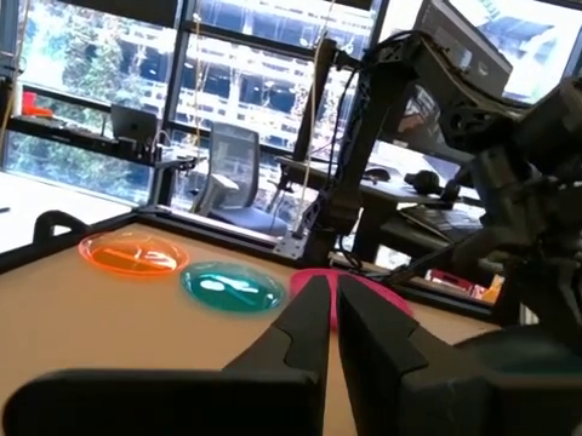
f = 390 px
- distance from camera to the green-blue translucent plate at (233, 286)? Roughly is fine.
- 59 cm
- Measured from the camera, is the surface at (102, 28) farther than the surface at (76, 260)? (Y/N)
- Y
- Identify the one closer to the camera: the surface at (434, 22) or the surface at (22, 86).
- The surface at (434, 22)
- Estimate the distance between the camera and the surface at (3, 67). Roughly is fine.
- 193 cm
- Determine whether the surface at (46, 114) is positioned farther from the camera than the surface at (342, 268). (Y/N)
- Y
